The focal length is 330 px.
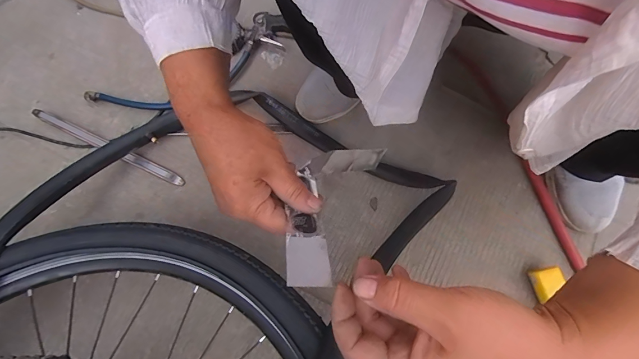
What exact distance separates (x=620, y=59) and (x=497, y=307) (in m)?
0.133

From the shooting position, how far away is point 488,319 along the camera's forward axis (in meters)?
0.174

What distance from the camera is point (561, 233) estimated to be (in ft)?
1.646

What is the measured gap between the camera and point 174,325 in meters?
0.471

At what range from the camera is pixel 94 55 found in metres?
0.605

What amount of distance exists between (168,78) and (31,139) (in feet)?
1.590

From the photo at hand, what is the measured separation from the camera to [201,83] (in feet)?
0.814

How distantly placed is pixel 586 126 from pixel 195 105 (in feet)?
1.011

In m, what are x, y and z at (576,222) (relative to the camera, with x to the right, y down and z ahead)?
(0.390, 0.066, 0.494)

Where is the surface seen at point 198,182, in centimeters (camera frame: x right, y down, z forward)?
(-19.9, 0.5, 53.6)

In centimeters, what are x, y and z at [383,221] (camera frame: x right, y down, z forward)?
(10.2, 6.6, 51.6)

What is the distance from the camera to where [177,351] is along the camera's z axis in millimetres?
461

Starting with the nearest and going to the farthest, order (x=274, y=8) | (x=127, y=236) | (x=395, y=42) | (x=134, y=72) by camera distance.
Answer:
(x=395, y=42)
(x=127, y=236)
(x=134, y=72)
(x=274, y=8)

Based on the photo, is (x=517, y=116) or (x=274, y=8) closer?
(x=517, y=116)

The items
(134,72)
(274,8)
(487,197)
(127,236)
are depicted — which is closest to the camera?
(127,236)

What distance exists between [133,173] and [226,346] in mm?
313

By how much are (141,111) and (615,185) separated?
2.527ft

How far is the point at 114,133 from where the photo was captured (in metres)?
0.566

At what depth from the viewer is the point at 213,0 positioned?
0.262 meters

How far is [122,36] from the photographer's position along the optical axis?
61.2 cm

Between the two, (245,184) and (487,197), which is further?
(487,197)

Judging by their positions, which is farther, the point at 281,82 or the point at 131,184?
the point at 281,82

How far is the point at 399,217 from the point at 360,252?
8.4 centimetres
